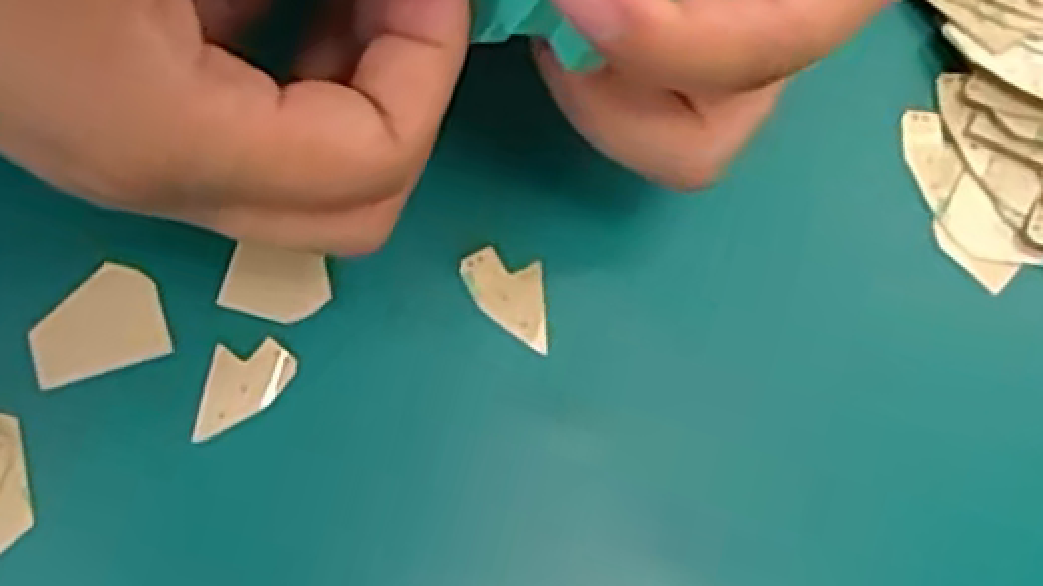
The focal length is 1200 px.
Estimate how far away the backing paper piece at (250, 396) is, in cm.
26.4
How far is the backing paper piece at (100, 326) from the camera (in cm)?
26.7
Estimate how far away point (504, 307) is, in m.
0.271
